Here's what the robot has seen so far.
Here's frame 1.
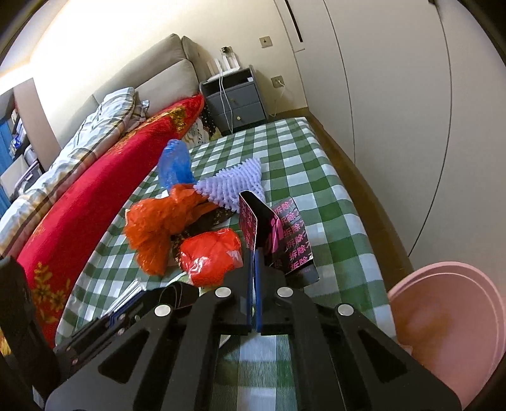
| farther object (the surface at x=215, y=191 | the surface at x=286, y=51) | surface at x=286, y=51 |
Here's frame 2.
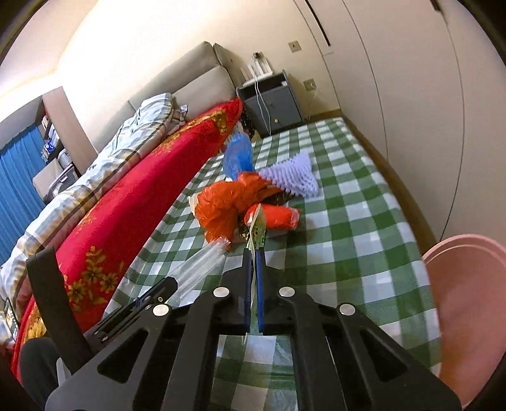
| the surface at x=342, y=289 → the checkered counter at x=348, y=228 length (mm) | 85 |
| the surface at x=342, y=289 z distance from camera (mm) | 171 |
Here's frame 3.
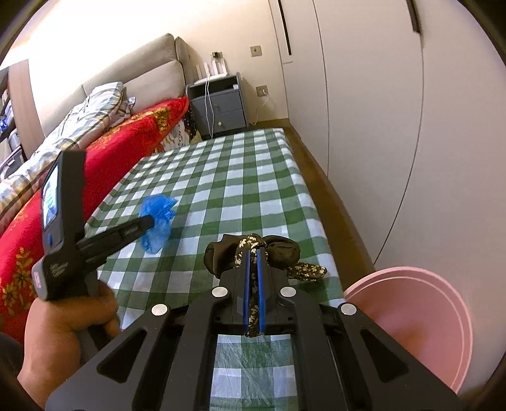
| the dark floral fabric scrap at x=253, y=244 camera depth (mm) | 132 |
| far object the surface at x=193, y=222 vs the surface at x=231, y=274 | surface at x=193, y=222 |
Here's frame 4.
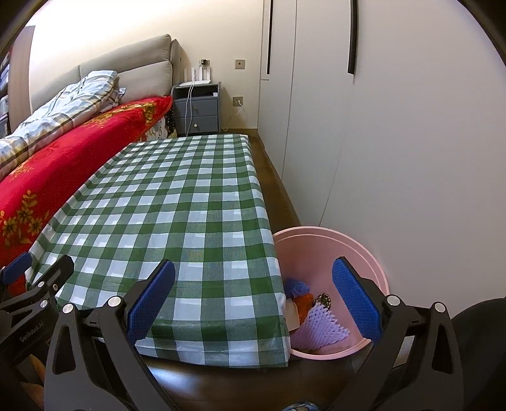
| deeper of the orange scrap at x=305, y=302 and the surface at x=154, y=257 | orange scrap at x=305, y=302 |
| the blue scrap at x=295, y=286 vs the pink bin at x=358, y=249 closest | pink bin |
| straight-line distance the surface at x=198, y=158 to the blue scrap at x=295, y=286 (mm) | 416 |
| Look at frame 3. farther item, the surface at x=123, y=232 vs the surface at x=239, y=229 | surface at x=239, y=229 |
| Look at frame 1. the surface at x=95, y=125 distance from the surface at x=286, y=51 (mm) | 1406 |
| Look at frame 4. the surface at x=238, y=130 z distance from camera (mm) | 1632 |
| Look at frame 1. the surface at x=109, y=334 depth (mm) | 82 |
